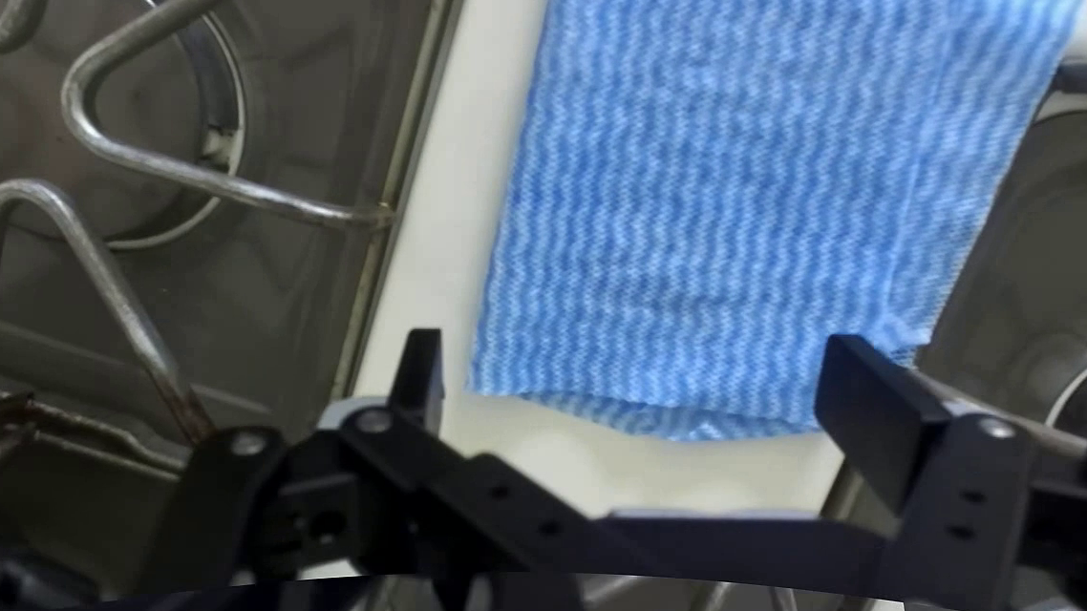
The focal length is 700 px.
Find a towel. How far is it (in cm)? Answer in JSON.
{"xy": [791, 81], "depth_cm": 21.2}
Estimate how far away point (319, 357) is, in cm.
25.8
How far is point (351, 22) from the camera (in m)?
0.232
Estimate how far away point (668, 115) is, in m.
0.215
